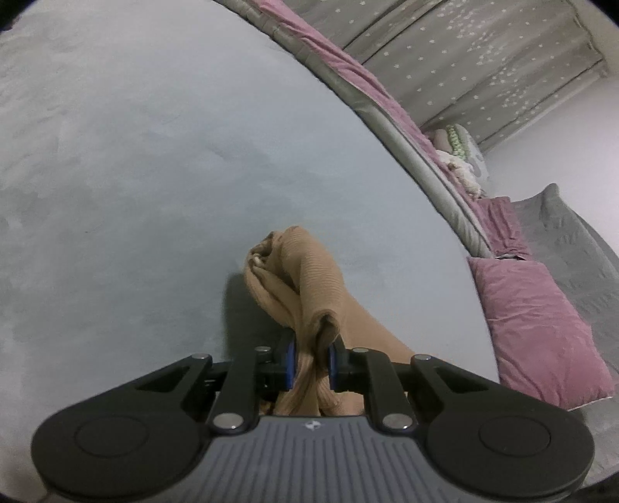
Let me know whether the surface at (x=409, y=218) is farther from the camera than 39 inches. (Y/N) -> N
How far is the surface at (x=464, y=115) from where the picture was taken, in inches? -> 77.9 inches
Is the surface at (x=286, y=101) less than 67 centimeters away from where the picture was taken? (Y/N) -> Y
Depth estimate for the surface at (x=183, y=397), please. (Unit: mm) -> 65 millimeters
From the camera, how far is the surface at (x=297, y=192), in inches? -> 14.1 inches
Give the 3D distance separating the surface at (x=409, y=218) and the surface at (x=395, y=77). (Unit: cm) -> 188.0 centimeters
